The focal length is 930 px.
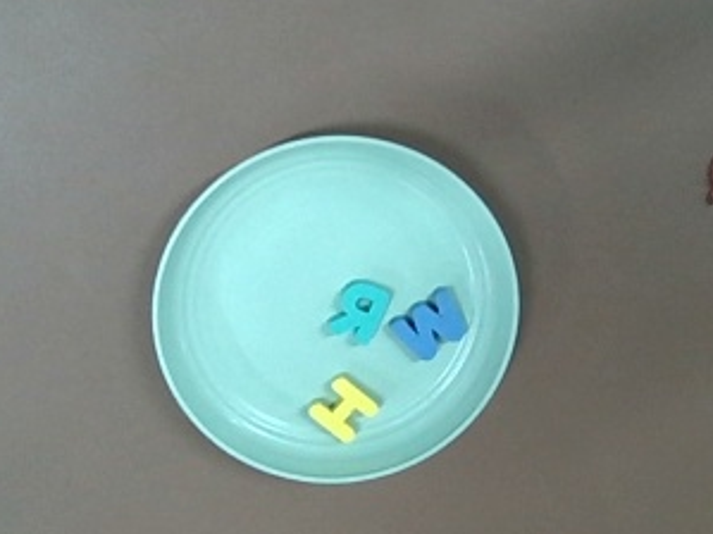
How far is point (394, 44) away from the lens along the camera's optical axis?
19.36 inches

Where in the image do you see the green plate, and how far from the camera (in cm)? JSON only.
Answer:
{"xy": [203, 330], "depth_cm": 51.8}

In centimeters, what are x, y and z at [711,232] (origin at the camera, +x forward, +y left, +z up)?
(54.1, -21.0, 2.1)

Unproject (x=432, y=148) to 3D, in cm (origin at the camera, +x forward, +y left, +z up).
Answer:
(51.0, -4.2, 6.5)

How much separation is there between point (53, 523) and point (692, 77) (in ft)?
1.474

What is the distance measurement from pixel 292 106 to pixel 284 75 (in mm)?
17

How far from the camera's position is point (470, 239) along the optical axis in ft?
1.688

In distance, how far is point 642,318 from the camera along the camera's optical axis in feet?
1.809

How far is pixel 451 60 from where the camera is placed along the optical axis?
497mm

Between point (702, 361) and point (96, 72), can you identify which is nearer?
point (96, 72)

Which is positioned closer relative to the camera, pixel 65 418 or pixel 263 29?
pixel 263 29

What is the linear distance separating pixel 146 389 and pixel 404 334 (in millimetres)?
150

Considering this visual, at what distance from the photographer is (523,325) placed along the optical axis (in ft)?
1.785

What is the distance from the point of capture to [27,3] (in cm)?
46.7

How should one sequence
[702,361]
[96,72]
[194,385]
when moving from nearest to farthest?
1. [96,72]
2. [194,385]
3. [702,361]

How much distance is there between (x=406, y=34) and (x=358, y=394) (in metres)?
0.203

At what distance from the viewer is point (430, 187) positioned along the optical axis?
0.502m

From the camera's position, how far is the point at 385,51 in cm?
49.2
